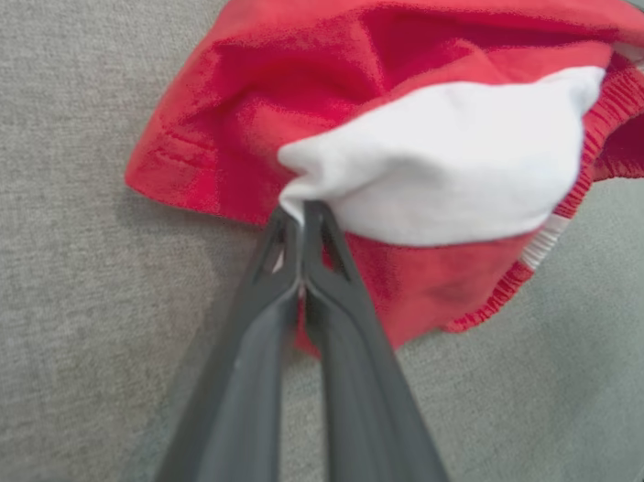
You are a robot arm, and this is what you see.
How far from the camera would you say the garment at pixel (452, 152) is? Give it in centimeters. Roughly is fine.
9 cm
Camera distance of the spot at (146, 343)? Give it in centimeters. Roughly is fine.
11 cm
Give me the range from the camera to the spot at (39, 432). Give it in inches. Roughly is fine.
4 in
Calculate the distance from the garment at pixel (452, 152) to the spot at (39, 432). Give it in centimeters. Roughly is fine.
10 cm
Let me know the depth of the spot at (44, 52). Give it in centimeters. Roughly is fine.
12 cm
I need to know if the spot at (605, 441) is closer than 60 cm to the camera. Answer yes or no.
yes
